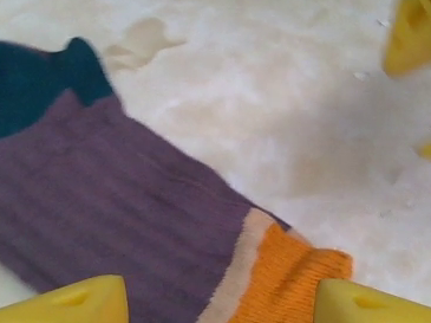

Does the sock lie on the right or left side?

left

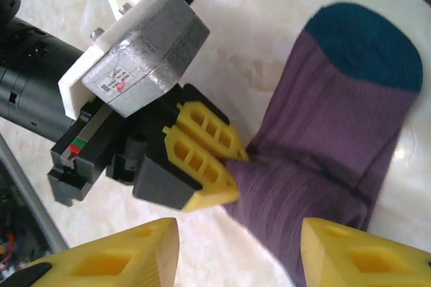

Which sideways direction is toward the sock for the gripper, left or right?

right

